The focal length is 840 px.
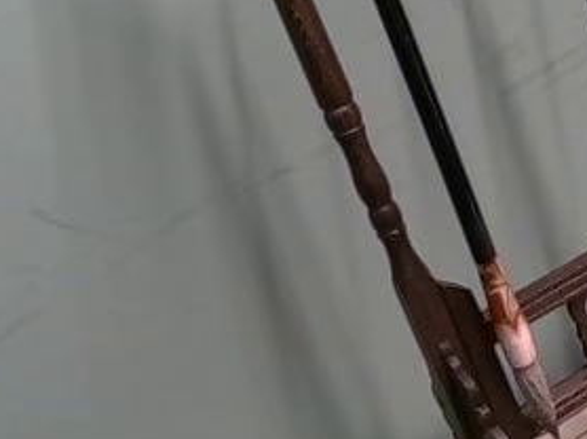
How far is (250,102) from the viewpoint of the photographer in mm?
368

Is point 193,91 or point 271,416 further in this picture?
point 271,416

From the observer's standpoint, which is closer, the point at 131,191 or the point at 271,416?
the point at 131,191

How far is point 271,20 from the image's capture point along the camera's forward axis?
1.184 ft

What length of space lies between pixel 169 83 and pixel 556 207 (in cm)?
20.2

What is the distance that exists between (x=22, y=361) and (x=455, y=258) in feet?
0.663

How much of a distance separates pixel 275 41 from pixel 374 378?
0.559 feet

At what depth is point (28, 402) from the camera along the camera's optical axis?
0.374 metres

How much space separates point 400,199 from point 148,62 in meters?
0.132

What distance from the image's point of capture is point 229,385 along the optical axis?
0.396m

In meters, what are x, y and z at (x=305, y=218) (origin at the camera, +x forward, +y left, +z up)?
(0.387, -0.006, 0.001)

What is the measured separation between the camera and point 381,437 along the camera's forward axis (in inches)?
16.48

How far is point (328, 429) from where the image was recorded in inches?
16.22

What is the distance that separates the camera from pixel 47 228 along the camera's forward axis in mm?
360

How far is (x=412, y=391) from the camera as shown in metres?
0.418

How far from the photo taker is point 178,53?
0.356 meters

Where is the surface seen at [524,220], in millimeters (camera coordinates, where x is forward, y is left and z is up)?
(412, -116, 0)

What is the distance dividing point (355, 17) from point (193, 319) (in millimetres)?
155

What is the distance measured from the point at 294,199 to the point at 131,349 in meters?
0.098

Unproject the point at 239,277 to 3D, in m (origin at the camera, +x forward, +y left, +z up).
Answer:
(0.386, 0.024, -0.026)
